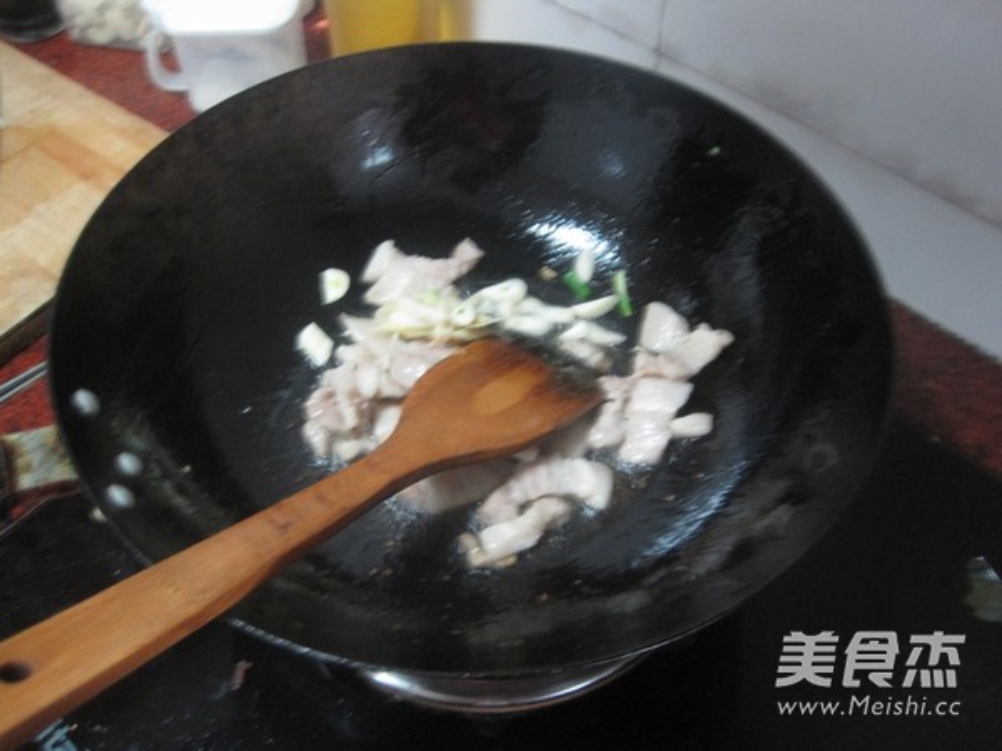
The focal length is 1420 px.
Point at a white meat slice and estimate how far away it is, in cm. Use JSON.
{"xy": [548, 484], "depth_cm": 58.5}
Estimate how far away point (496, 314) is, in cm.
64.9
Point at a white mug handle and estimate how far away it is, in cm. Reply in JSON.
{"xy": [159, 67], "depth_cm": 77.7}
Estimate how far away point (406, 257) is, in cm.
66.6
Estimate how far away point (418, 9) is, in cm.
76.0
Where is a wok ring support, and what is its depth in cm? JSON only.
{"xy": [498, 686], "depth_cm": 53.6}
